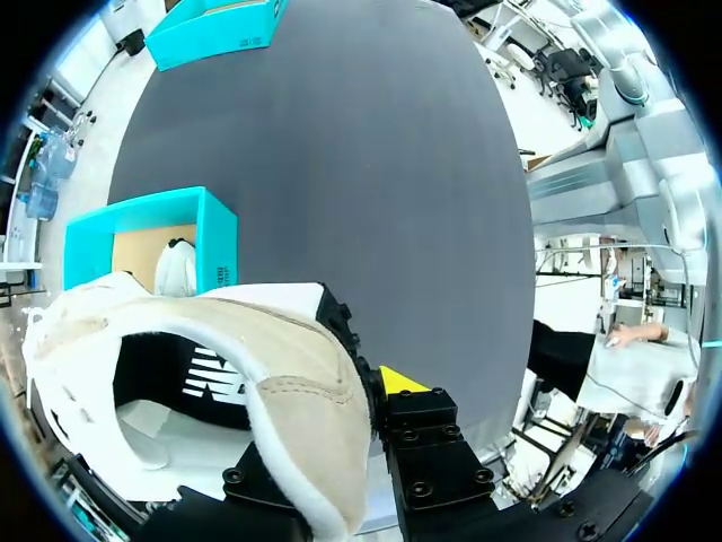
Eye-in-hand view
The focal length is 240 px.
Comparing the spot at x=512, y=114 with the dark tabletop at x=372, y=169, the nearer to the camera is the dark tabletop at x=372, y=169.
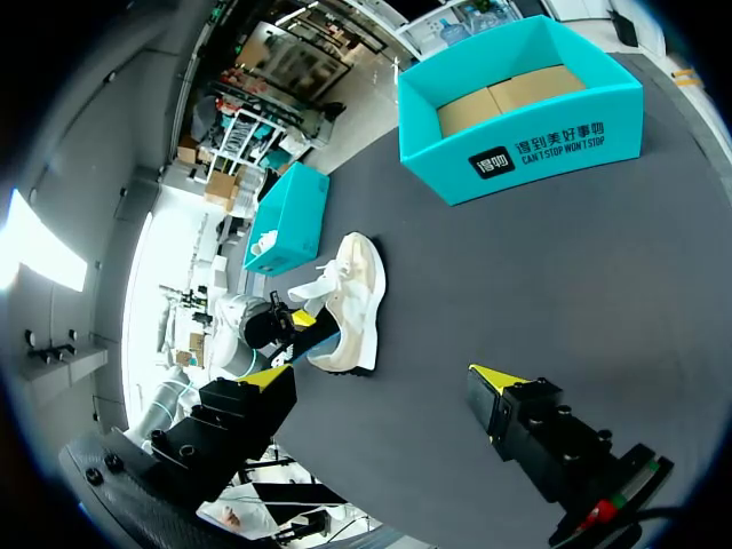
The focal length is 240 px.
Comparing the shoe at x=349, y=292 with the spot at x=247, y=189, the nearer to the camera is the shoe at x=349, y=292.
